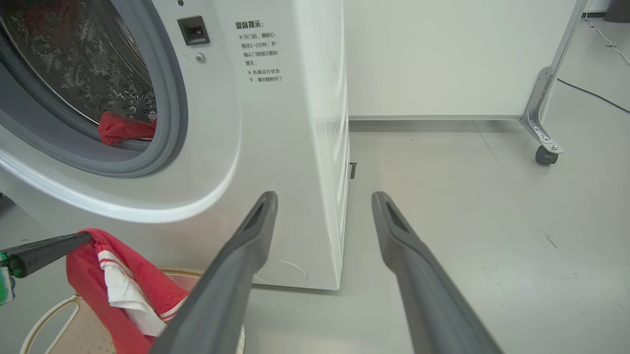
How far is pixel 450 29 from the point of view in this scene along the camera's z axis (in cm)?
60.6

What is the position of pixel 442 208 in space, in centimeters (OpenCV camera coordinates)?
(31.2, 8.0, 58.3)

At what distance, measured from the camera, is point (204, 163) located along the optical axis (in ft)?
0.935

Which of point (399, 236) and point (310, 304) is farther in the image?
point (310, 304)

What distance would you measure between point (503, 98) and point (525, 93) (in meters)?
0.058

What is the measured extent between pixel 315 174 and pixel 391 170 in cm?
51.0

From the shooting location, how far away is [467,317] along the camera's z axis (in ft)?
0.182

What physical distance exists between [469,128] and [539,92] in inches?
8.19

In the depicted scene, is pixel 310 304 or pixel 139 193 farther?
pixel 310 304

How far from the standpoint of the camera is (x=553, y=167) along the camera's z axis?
2.106 ft

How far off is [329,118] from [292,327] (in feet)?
1.186

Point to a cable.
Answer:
(590, 93)

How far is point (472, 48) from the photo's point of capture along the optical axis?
627 millimetres

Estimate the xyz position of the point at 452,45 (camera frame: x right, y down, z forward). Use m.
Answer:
(0.369, -0.347, 0.631)

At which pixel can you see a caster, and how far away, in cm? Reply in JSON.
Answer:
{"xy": [541, 155], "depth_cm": 64.9}

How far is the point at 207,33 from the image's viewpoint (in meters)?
0.188

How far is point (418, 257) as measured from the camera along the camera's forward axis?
71mm

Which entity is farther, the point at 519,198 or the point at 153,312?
the point at 519,198

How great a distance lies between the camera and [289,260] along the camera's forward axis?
376 millimetres
